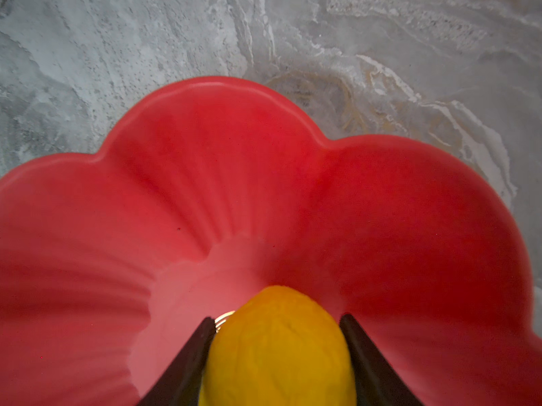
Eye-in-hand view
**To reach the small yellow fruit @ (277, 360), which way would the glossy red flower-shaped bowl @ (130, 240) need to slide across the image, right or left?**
Right.

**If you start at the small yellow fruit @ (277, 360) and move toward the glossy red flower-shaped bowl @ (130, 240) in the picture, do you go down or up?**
Up.

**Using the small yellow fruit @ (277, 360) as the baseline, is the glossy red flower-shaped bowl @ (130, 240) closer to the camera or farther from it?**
Farther.

